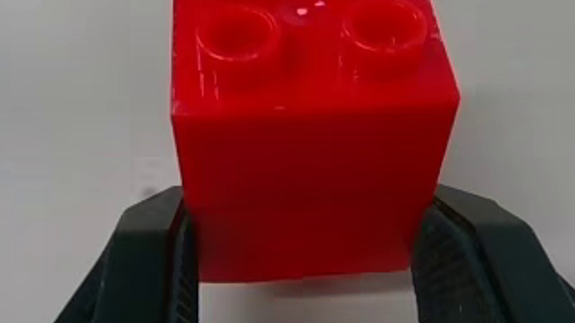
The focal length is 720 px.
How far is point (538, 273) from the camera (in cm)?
7.1
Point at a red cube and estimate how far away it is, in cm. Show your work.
Location: (314, 101)
Opposite edges: (171, 104), (457, 91)
Span in pixels = √((457 − 171)² + (104 − 91)²) = 286 px
Actual span ≈ 3.0 cm
Depth = focal length × actual span / span in pixels = 720 × 3.0 / 286 = 7.6 cm
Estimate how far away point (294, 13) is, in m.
0.084
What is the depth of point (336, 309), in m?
0.099
